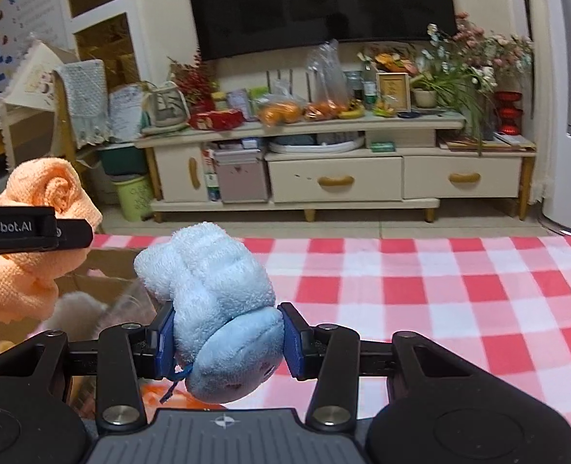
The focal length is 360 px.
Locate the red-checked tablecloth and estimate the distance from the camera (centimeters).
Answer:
(418, 304), 43.5 centimeters

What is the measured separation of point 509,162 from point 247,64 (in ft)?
4.118

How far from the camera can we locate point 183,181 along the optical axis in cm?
155.5

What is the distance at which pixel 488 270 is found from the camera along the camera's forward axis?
1.542 feet

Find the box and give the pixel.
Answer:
(103,267)

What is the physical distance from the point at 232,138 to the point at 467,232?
1.034 meters

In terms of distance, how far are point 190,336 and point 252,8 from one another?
5.301 feet

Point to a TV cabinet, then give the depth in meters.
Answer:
(335, 177), 1.426 meters

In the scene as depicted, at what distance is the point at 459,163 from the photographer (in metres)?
1.333

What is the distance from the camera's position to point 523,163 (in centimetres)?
129.4

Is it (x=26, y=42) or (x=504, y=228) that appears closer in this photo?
(x=504, y=228)

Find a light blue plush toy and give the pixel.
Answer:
[220,304]

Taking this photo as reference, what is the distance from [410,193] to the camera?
1417mm

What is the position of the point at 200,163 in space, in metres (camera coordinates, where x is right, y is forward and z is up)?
(-0.364, 1.499, 0.297)

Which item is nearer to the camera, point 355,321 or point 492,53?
point 355,321

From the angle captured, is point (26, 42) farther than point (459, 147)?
Yes

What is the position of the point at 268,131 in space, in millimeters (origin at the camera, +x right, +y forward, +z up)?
(-61, 1380, 395)

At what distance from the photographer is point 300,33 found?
1401 millimetres

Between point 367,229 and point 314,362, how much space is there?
138.8cm

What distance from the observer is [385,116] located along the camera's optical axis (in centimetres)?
135.5

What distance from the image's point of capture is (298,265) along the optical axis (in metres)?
0.543
